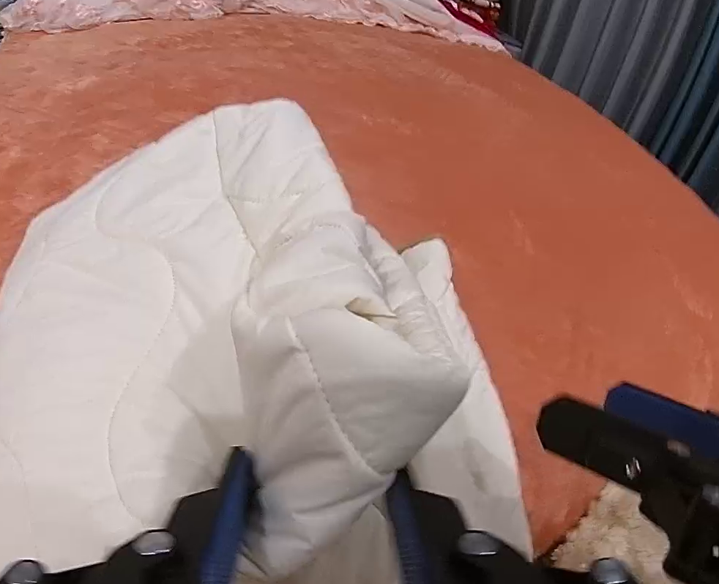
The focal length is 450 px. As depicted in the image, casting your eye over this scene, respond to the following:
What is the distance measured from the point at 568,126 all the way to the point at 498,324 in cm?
79.5

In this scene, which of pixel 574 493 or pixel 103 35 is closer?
pixel 574 493

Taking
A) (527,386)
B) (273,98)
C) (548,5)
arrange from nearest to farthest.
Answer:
(527,386) → (273,98) → (548,5)

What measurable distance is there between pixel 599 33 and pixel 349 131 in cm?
168.1

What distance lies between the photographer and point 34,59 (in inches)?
30.20

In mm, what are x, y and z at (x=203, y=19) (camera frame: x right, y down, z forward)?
(-430, -817, 1097)

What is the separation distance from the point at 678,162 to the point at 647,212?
94.9 centimetres

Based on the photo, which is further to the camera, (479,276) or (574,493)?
(479,276)

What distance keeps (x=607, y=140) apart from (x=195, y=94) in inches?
37.10

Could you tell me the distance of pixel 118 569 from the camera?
5.4cm

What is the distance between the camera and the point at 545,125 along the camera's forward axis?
892 millimetres

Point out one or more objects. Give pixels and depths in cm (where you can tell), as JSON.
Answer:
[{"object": "white quilted garment", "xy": [140, 334]}, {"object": "orange bed cover", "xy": [535, 195], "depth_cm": 60.0}]

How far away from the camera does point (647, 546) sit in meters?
0.23

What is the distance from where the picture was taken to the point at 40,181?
0.42 meters

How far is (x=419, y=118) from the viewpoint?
2.342 ft

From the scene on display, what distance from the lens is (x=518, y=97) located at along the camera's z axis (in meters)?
1.01

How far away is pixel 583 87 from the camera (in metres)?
1.68

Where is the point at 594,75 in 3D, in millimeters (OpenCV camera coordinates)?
(1032, -961, 1609)
